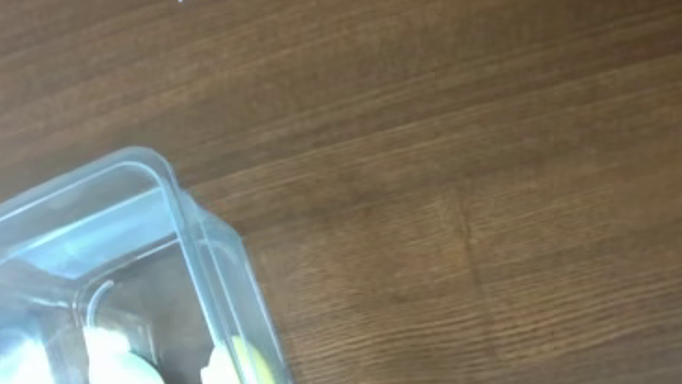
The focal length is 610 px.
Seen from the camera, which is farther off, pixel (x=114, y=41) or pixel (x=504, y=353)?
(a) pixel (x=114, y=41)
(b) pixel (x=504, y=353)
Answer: a
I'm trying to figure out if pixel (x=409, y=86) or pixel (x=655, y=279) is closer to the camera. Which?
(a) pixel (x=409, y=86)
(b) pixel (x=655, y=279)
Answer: b
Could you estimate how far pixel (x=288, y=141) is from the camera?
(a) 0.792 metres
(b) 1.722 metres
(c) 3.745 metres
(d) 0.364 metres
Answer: d
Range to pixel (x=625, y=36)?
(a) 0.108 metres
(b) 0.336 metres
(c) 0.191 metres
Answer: b
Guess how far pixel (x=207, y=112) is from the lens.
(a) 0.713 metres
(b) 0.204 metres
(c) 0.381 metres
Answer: c
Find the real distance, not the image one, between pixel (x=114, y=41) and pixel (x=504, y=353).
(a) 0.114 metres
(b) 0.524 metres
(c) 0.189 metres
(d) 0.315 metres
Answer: d
